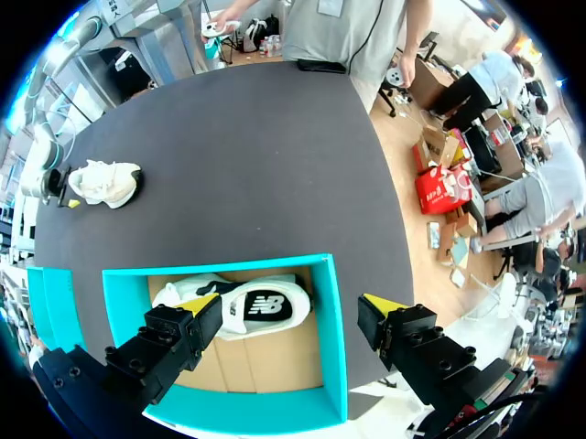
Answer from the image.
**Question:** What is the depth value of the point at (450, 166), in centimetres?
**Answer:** The camera is 111.4 centimetres from the point at (450, 166).

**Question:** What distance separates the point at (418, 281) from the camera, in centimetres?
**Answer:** That's 115.7 centimetres.

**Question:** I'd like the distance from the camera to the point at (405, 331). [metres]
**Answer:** The point at (405, 331) sits about 0.060 metres away.

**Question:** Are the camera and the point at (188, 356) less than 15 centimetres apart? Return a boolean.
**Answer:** True

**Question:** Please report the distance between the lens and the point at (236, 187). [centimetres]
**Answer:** It's 39.0 centimetres away.

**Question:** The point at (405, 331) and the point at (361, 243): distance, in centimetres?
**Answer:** Best guess: 33.8 centimetres.

